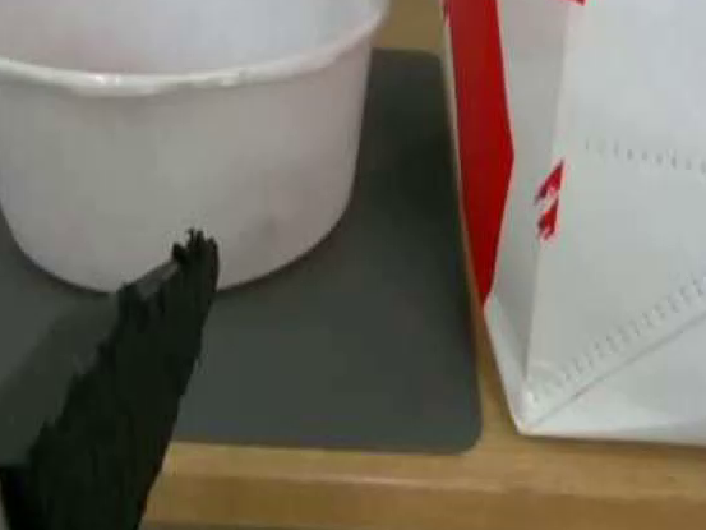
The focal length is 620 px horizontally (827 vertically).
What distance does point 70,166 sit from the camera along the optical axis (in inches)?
10.67

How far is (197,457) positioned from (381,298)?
112 mm

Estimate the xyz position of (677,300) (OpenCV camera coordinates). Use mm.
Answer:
(121, 10, 220)

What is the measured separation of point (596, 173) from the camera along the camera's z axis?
213 mm

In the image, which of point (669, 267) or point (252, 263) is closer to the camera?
point (669, 267)

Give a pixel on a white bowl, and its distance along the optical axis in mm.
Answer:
(148, 96), 250 mm

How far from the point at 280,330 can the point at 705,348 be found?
0.188 meters

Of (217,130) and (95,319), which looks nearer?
(95,319)

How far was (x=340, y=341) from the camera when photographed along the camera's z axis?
0.301 metres

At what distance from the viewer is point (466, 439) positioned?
0.848 ft

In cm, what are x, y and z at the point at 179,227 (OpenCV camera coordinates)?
(-7.6, -1.2, 28.7)

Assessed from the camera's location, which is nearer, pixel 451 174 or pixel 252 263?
pixel 252 263

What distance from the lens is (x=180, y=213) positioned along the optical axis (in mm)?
283

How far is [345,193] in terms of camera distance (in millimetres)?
360

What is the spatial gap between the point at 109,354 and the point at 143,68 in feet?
1.273

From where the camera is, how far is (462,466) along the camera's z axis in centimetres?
25.1

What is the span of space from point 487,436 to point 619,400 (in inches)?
2.21

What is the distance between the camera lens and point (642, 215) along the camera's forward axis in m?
0.213
